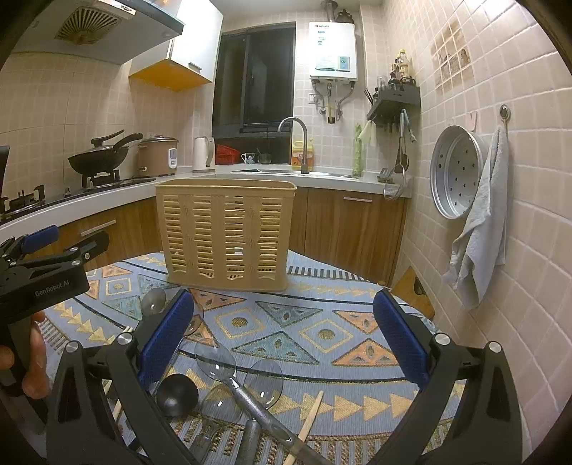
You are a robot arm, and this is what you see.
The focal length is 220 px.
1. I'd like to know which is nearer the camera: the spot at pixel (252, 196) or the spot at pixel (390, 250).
the spot at pixel (252, 196)
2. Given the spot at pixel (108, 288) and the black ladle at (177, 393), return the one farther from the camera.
the spot at pixel (108, 288)
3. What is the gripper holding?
Nothing clearly held
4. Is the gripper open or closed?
The gripper is open.
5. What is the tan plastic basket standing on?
A patterned cloth
